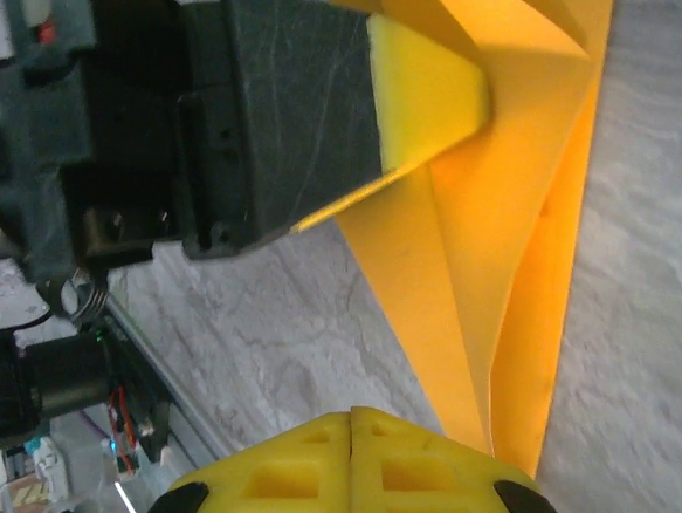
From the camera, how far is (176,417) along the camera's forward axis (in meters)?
0.33

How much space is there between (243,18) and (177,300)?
23.2 centimetres

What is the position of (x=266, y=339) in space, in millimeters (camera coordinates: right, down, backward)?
(-37, 41, -227)

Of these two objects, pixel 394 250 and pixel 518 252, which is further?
pixel 394 250

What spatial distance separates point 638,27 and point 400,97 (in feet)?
0.18

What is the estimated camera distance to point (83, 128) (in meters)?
0.09

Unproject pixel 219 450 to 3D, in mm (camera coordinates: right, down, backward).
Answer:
(-76, 121, -284)

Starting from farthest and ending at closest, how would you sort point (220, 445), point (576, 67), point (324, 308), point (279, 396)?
point (220, 445)
point (279, 396)
point (324, 308)
point (576, 67)

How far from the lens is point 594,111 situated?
10.6cm

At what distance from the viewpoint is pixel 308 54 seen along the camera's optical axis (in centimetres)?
10.2

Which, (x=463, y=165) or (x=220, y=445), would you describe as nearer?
(x=463, y=165)

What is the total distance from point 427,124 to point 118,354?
1.186 feet

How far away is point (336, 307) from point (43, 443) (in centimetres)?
72.6

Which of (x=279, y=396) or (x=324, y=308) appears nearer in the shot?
(x=324, y=308)

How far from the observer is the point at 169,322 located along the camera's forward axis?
0.32 m

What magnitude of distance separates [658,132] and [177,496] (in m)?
0.12

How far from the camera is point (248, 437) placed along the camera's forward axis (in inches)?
9.95

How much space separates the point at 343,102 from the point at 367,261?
7.5cm

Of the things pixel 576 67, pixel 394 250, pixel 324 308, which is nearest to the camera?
pixel 576 67

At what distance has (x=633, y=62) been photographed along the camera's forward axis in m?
0.10

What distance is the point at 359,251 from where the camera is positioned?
0.17m

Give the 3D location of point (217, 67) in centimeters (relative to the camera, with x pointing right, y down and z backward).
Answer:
(-3.0, -4.5, -11.0)

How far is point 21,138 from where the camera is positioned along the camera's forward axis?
0.09 meters
